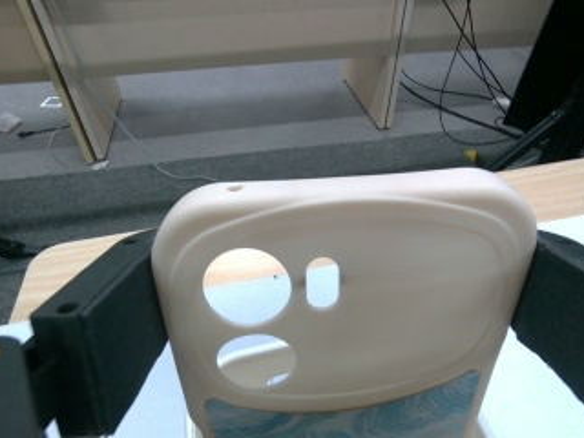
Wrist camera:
Tell me the distance from the viewpoint to the cream phone case near x=398, y=265. Roughly is fine.
Answer:
~8 centimetres
